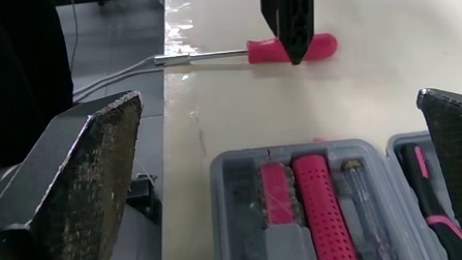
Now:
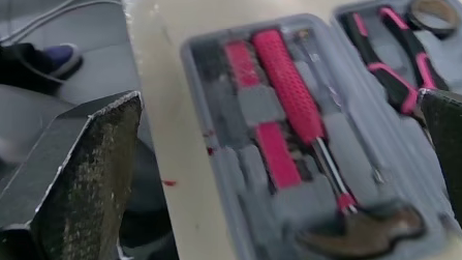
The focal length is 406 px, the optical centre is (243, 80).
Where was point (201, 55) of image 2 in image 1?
[233, 173]
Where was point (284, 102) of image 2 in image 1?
[319, 250]
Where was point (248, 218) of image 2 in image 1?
out of view
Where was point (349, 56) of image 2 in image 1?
[405, 202]
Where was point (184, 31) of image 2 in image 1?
[219, 143]
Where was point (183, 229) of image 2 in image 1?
out of view
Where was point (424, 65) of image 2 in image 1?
out of view
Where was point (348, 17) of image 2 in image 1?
[409, 149]
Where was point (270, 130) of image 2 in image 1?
out of view
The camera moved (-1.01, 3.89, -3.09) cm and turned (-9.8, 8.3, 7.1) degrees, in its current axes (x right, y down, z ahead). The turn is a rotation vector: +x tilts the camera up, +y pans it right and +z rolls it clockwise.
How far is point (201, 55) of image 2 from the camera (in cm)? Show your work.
In image 1: (233, 173)
Lens distortion: small
Without the rotation = (233, 173) rotated by (9.8, -8.3, -7.1) degrees = (182, 107)
Shift in y = 107 - 55 = 52 px
Pixels from centre = 107 - 80 = 27 px
Depth = (focal length × move down - pixels from centre × move ahead) / shift = (406 × 3.89 - 27 × (-3.09)) / 52 = (1579.34 - (-83.43)) / 52 = 1662.77 / 52 = 32.0 cm
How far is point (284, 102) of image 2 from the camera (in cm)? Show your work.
In image 1: (319, 250)
Lens distortion: small
Without the rotation = (319, 250) rotated by (9.8, -8.3, -7.1) degrees = (272, 165)
Shift in y = 165 - 102 = 63 px
Pixels from centre = 165 - 80 = 85 px
Depth = (focal length × move down - pixels from centre × move ahead) / shift = (406 × 3.89 - 85 × (-3.09)) / 63 = (1579.34 - (-262.65)) / 63 = 1841.99 / 63 = 29.2 cm
